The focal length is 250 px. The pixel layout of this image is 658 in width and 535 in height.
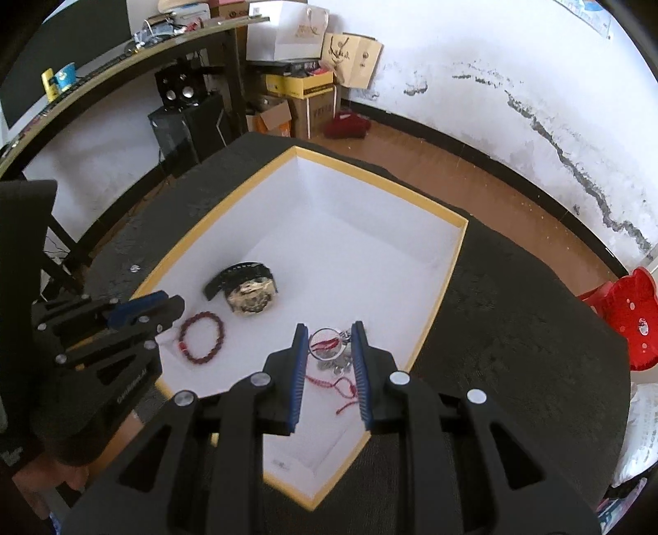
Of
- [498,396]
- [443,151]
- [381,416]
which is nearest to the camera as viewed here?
[381,416]

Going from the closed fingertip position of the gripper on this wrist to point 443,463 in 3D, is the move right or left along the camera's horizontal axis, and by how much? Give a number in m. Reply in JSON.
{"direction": "right", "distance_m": 0.026}

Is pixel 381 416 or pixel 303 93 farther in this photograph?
pixel 303 93

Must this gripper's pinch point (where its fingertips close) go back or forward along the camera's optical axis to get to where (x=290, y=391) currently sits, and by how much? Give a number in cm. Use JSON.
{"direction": "back", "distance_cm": 5.3}

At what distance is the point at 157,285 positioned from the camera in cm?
21.5

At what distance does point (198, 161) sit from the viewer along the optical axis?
0.906 m

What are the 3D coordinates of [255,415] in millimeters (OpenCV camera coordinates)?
(-22, 43, 63)

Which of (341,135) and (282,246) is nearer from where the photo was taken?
(282,246)

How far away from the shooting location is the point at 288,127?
1132mm

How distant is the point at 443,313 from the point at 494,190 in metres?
1.258

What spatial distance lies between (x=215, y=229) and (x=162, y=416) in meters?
0.239

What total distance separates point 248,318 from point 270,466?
0.589 ft

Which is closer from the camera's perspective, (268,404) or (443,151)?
(268,404)

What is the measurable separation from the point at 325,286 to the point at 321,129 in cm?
129.2

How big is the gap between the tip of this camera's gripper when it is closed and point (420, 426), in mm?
77

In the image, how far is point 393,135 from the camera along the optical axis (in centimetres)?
136.4

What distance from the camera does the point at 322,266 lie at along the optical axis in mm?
336

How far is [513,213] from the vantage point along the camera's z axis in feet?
3.539

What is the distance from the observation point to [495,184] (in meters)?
1.184

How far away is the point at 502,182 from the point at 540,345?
4.374 feet

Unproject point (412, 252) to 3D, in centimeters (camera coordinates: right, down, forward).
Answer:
(11.3, -2.4, 33.6)

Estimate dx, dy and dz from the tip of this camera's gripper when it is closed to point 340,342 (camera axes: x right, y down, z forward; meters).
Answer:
(0.010, 0.047, 0.154)

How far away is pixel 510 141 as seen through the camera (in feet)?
3.323

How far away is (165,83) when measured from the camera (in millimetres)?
642

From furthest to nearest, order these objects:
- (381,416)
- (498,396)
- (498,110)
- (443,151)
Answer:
(443,151) > (498,110) > (498,396) > (381,416)

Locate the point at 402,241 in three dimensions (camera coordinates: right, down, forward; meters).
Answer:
(0.098, -0.038, 0.332)

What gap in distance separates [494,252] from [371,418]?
40.8cm
